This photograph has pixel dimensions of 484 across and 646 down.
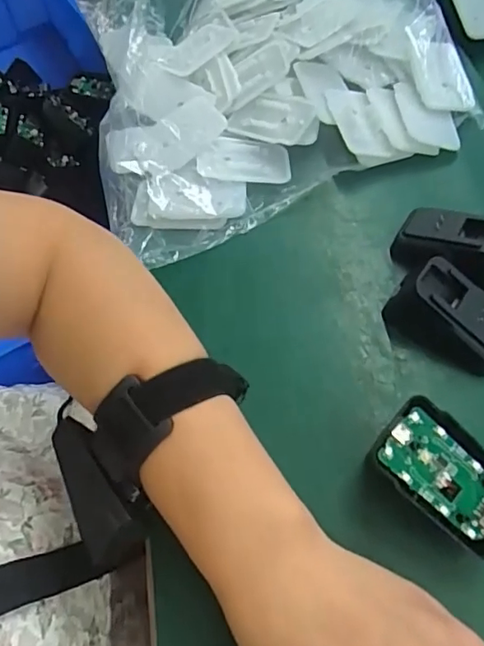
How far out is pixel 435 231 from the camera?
1.076ft

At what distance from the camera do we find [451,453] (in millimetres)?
273

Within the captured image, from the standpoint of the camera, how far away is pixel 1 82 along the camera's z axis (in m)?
0.570

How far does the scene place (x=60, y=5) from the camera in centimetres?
72.8

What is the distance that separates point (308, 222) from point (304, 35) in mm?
161

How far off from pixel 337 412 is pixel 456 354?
0.075 metres

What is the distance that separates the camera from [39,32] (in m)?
0.780

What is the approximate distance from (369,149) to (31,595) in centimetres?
34.4

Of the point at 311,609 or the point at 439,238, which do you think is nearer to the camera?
the point at 311,609

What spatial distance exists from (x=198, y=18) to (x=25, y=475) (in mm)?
382

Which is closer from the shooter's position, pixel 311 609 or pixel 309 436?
pixel 311 609

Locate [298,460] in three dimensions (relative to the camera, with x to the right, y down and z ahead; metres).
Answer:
(0.030, 0.071, 0.300)

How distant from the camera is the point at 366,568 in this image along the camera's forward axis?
247 mm

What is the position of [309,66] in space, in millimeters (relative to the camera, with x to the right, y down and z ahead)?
(52, -200, 392)

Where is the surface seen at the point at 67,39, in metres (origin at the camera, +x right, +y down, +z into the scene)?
(-0.279, -0.456, 0.786)

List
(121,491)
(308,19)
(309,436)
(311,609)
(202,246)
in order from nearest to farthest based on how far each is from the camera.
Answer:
(311,609)
(121,491)
(309,436)
(202,246)
(308,19)

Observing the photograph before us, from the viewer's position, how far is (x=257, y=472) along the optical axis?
25.1 cm

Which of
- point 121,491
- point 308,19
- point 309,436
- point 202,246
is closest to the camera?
point 121,491

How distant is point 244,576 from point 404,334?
0.165 m

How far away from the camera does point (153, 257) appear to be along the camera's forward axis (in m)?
0.353

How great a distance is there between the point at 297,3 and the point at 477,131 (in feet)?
0.563

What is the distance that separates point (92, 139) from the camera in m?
0.546

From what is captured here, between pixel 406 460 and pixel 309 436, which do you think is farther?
pixel 309 436
